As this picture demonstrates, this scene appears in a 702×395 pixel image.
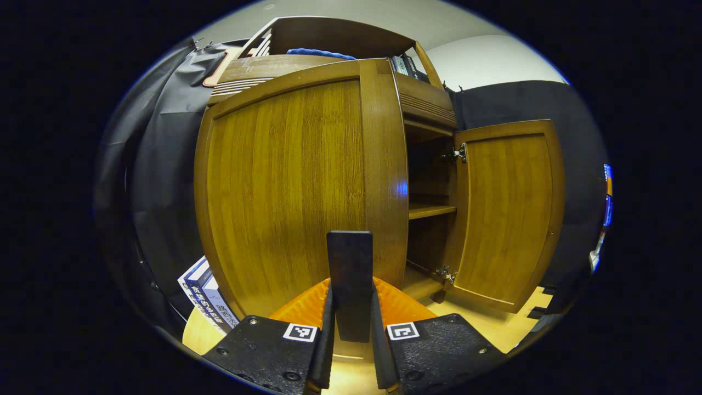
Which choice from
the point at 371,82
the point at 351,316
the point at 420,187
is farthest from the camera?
the point at 420,187

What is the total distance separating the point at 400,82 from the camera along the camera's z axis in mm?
301

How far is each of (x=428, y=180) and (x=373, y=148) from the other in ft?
1.39

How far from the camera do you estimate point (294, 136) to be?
141 millimetres

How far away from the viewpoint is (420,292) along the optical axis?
0.43 meters

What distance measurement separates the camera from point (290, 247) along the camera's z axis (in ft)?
0.49

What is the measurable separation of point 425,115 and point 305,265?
39.0 centimetres

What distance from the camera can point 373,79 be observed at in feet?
0.42

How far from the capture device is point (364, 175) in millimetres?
139

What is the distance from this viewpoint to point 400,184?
0.14 meters

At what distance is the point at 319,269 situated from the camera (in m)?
0.15

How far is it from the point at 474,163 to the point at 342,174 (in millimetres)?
361

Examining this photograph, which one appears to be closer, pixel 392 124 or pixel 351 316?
pixel 351 316

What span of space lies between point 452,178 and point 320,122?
1.292 feet

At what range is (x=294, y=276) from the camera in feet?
0.49

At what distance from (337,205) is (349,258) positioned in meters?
0.06

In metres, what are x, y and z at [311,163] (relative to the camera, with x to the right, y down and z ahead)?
(-0.033, -0.035, 0.143)

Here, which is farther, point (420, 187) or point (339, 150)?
point (420, 187)

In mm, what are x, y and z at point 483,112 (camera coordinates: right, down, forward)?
(905, -676, 780)

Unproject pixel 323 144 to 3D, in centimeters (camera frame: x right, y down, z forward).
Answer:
(-2.3, -5.4, 14.1)

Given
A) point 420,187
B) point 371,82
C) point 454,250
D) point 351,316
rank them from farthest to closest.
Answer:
point 420,187 > point 454,250 > point 371,82 > point 351,316

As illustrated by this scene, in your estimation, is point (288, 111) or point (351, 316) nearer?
point (351, 316)

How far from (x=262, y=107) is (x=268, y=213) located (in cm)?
12.2
